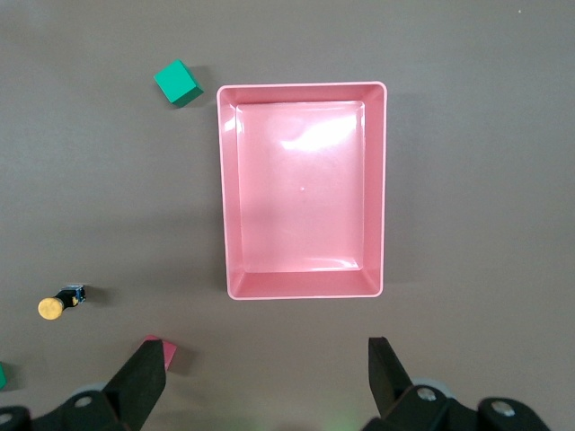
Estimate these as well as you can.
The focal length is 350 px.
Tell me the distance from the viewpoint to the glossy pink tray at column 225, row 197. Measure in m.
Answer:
~0.529 meters
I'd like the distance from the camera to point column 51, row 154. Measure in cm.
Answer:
~60.5 centimeters
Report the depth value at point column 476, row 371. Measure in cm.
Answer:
~67.1 centimeters
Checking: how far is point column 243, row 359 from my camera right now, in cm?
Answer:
~67.2 centimeters
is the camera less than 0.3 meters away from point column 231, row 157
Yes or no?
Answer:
No
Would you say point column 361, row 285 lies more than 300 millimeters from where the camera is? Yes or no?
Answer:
Yes
